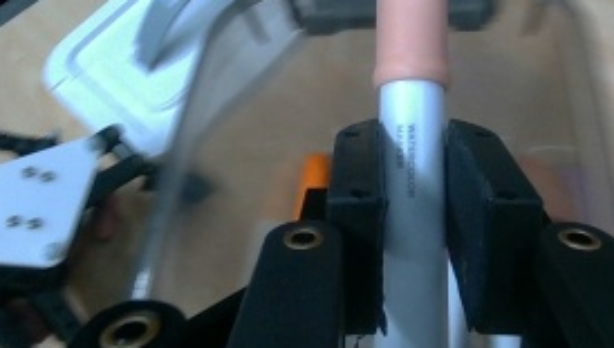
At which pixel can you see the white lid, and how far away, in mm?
(126, 84), 398 mm

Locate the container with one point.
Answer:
(585, 117)

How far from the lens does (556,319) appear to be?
0.063 meters

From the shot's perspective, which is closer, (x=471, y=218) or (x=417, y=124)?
(x=471, y=218)

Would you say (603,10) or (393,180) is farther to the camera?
(603,10)

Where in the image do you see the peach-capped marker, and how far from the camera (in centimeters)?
[411, 97], 10.6 centimeters

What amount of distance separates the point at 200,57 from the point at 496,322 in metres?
0.179

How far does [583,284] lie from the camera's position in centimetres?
5.9

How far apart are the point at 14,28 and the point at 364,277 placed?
1.636 ft

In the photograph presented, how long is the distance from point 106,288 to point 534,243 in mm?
308

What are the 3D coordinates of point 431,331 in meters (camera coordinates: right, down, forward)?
(0.023, 0.029, 0.090)

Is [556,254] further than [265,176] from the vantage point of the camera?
No

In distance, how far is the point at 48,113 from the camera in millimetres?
410

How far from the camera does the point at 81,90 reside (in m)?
0.407

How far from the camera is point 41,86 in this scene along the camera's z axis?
0.426 metres

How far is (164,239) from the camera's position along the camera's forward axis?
0.183 m

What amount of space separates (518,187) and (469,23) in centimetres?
16.5

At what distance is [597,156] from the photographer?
15.6cm

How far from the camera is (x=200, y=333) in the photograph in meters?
0.069

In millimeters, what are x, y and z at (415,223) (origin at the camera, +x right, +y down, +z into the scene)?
(21, 10, 94)

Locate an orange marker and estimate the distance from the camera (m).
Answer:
(310, 176), 0.305 m
